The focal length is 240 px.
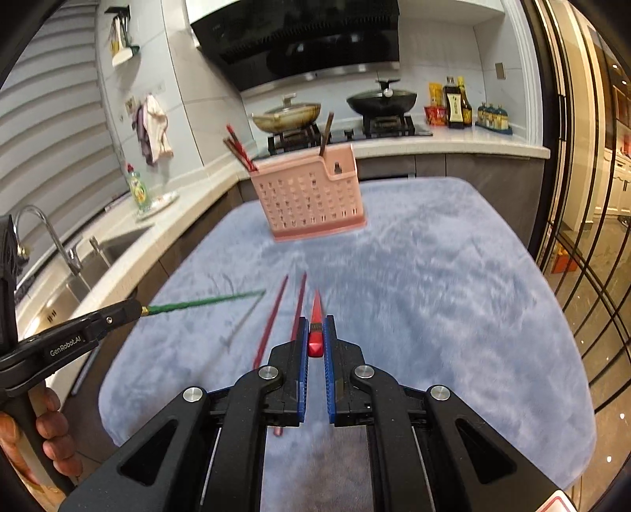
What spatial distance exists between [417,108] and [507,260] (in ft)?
4.010

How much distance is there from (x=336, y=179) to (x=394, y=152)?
498 mm

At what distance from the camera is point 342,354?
8.8cm

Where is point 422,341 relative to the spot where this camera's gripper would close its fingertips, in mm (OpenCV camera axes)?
(111, 45, 105)

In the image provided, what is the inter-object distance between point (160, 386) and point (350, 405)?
1.049 feet

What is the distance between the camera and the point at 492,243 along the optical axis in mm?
323

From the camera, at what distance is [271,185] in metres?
0.415

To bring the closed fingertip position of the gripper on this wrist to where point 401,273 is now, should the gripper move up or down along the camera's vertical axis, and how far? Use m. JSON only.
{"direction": "up", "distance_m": 0.025}

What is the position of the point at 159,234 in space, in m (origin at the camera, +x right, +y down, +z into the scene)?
(-0.400, -0.077, 0.521)

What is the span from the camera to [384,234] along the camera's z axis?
0.411 metres

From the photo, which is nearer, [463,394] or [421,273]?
[463,394]

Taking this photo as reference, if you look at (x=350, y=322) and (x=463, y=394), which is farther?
(x=350, y=322)

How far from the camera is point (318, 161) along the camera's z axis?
37.5 centimetres

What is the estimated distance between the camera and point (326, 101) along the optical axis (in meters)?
1.150

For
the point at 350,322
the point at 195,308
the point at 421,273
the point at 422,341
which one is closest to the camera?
the point at 422,341

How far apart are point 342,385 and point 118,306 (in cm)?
18.4

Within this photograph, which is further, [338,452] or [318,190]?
[318,190]

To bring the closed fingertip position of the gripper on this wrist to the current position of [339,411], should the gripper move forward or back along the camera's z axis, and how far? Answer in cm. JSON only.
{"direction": "back", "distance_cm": 6.9}

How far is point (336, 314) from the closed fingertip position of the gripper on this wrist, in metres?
0.172

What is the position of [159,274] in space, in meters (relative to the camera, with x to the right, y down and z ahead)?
(-0.395, 0.025, 0.522)

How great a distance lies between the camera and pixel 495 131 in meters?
0.826

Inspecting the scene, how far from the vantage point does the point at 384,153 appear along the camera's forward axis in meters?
0.767

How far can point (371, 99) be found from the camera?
0.806 meters

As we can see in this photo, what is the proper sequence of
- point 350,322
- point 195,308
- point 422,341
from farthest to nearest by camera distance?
point 195,308
point 350,322
point 422,341

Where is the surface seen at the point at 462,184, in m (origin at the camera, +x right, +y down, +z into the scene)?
(0.366, -0.204, 0.517)

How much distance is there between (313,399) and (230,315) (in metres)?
0.186

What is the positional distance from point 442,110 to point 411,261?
1.082m
